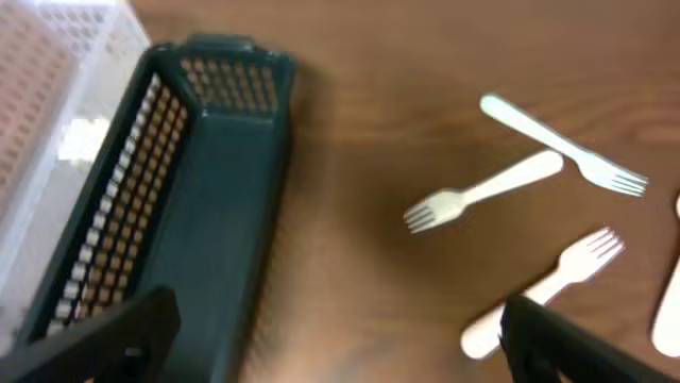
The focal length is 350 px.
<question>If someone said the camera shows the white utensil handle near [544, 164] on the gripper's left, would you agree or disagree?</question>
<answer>Disagree</answer>
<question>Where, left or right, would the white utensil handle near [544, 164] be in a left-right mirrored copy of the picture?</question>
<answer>Left</answer>
